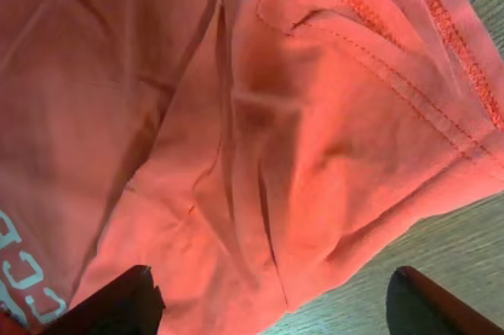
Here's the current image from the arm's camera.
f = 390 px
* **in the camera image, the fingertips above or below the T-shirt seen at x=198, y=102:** below
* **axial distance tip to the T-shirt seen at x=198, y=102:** 0.119 m
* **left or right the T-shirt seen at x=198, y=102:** left
